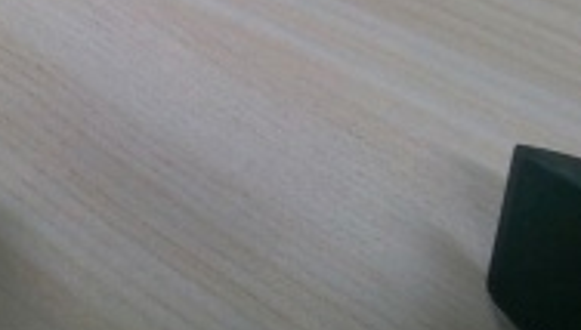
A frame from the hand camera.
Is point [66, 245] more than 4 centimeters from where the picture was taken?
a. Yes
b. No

a

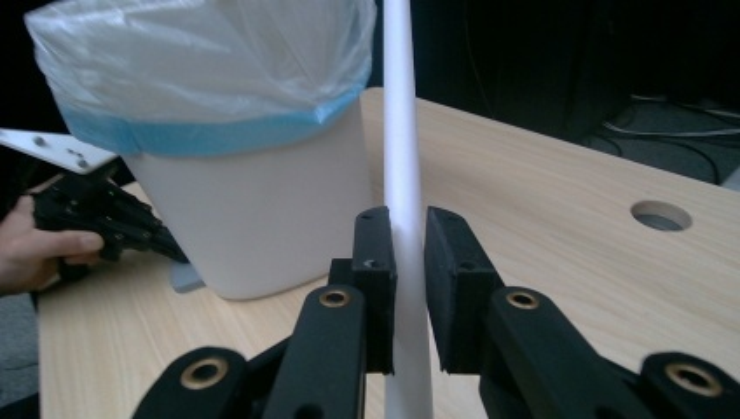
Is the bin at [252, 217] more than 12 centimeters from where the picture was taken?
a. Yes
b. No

a

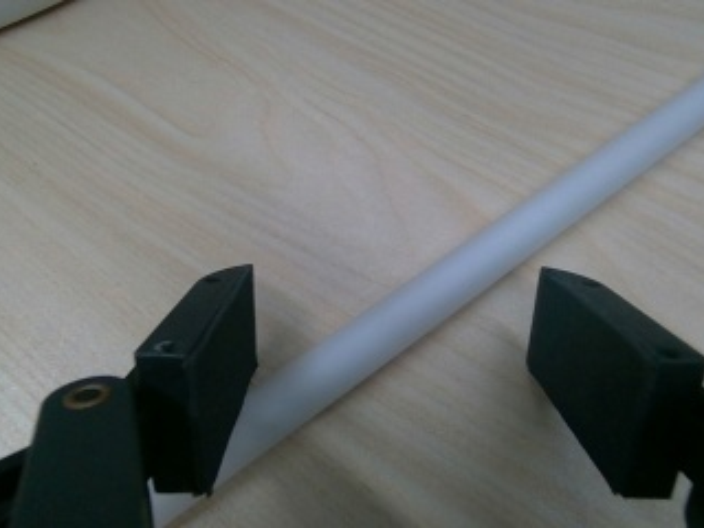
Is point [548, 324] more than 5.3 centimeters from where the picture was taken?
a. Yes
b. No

a

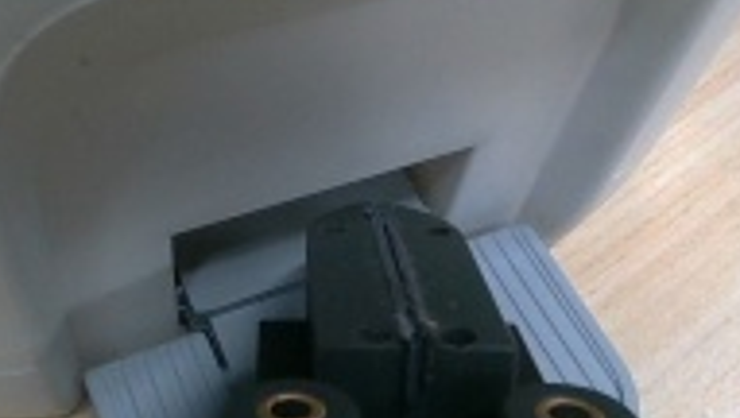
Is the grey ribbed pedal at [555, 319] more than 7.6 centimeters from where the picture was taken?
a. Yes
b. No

a

